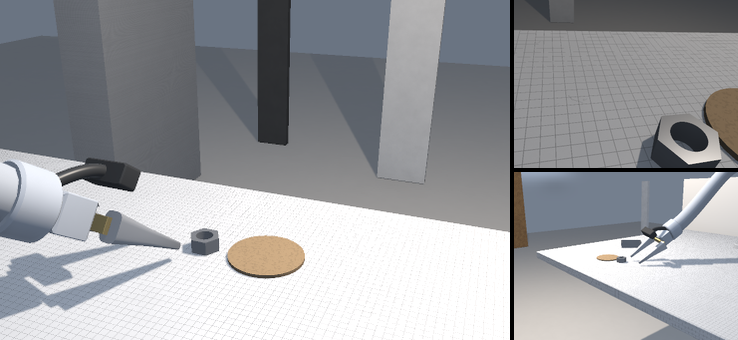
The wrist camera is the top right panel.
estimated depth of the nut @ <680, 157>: 10.2 cm
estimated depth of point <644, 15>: 226.1 cm
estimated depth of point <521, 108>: 13.3 cm
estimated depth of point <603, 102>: 15.0 cm
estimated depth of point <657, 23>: 210.9 cm
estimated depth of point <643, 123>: 14.0 cm
